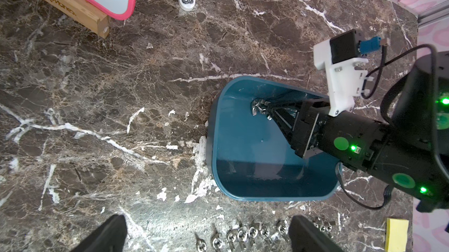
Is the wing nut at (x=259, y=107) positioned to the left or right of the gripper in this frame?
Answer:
I'm going with right.
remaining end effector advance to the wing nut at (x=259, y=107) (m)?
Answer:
Something like 0.24 m.
